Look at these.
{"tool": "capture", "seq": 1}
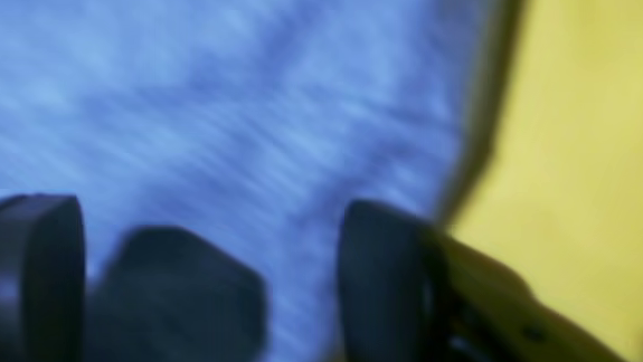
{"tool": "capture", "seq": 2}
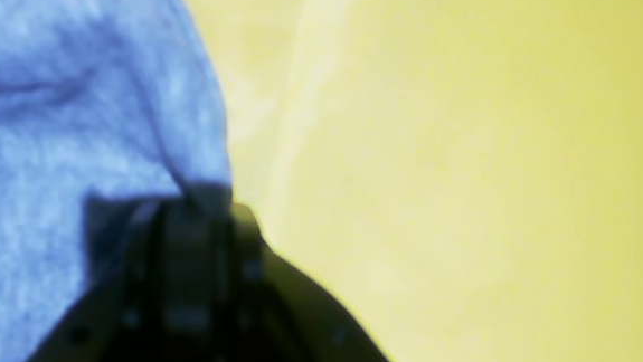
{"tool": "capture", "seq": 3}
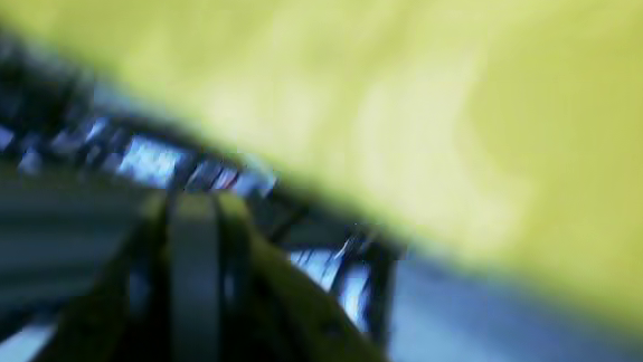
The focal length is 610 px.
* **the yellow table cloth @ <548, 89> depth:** 207 mm
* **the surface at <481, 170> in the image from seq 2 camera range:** 225 mm
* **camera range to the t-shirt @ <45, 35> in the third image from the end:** 156 mm
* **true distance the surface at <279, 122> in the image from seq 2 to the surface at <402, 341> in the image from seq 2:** 80 mm
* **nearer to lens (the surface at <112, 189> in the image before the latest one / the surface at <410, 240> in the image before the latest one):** the surface at <112, 189> in the image before the latest one
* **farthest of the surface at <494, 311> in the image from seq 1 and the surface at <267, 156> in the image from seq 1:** the surface at <267, 156> in the image from seq 1
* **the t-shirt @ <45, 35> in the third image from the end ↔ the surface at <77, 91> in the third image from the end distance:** 19 mm
